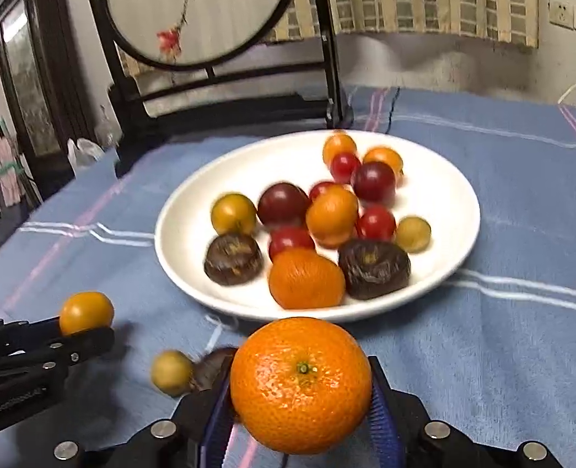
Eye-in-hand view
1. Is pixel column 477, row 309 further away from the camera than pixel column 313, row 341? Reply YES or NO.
YES
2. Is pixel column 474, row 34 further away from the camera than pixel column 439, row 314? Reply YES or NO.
YES
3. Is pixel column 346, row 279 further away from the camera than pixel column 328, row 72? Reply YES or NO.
NO
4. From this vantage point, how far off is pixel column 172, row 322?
Approximately 8.8 inches
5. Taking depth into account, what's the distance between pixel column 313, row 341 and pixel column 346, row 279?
Approximately 4.2 inches
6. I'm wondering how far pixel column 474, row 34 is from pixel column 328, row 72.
Approximately 23.3 inches
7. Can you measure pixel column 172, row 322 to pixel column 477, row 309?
Approximately 8.0 inches
